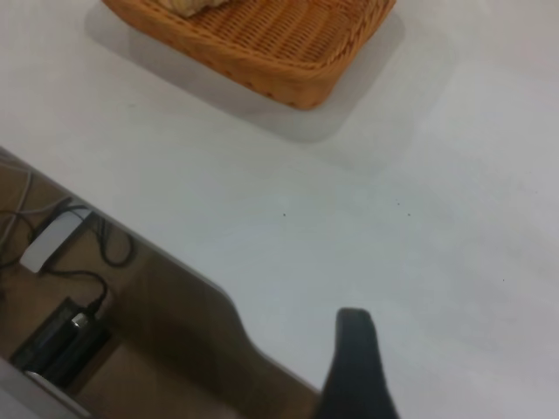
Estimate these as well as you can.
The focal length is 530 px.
### With sorted(objs, key=lambda o: -o.x), would the white block near (48, 240) appear after or before a detection at the image's centre column?
After.

### With columns numbered from the right edge, is the column shift that would bring the black box near (61, 349) to the centre negative or positive?
Negative.

